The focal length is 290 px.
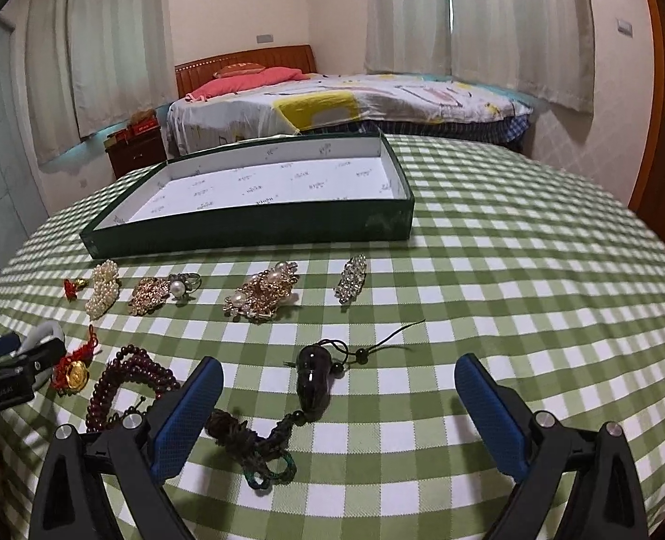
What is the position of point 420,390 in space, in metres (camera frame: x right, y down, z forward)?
(0.040, 0.055, 0.119)

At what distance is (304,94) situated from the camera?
0.60m

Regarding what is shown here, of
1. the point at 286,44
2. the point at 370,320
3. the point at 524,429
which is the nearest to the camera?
the point at 524,429

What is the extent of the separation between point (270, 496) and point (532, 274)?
0.21 m

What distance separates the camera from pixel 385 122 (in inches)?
27.64

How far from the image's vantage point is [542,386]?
0.11 m

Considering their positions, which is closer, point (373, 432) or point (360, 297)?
point (373, 432)

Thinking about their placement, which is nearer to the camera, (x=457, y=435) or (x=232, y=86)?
(x=457, y=435)

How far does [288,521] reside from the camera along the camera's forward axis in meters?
0.08

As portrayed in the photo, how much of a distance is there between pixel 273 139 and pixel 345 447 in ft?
1.20

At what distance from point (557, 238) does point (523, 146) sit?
153.4 centimetres

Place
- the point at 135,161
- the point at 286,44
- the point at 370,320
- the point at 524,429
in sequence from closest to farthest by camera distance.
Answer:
1. the point at 524,429
2. the point at 370,320
3. the point at 135,161
4. the point at 286,44

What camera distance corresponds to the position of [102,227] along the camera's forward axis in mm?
247

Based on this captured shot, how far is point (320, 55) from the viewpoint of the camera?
2241mm

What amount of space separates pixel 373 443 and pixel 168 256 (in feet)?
0.71

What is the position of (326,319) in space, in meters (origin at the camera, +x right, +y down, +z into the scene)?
(-0.003, 0.027, 0.159)

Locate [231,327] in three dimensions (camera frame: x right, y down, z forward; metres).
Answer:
(-0.058, 0.033, 0.158)

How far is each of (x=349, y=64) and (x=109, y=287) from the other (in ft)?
8.59

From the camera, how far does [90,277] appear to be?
0.695 ft

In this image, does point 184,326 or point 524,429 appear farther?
point 184,326

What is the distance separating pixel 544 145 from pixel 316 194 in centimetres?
159.1

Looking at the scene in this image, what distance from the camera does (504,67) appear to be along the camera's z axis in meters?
1.04

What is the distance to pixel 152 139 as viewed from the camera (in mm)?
1667
